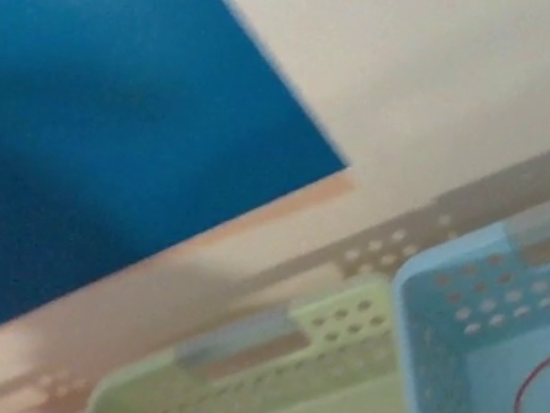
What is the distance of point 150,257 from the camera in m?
0.416

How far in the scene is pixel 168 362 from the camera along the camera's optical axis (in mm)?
419

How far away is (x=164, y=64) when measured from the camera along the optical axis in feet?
1.075

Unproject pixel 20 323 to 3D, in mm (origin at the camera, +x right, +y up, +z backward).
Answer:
(-159, -74, -459)

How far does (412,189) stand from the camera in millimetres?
378

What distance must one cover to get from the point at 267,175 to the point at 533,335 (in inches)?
6.80

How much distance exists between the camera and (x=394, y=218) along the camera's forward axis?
394mm

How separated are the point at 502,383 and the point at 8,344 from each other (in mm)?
318

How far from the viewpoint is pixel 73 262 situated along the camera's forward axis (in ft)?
1.377

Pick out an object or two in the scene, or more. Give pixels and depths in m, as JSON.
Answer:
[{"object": "blue basket", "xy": [429, 385], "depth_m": 0.326}]

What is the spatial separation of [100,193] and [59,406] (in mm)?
224

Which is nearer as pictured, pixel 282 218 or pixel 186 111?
pixel 186 111

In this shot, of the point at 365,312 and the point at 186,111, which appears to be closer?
the point at 186,111

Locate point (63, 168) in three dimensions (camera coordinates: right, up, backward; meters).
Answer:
(-0.105, 0.018, -0.370)

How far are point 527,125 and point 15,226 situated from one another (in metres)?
0.278

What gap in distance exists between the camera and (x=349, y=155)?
1.187 ft

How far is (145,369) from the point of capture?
1.396 feet
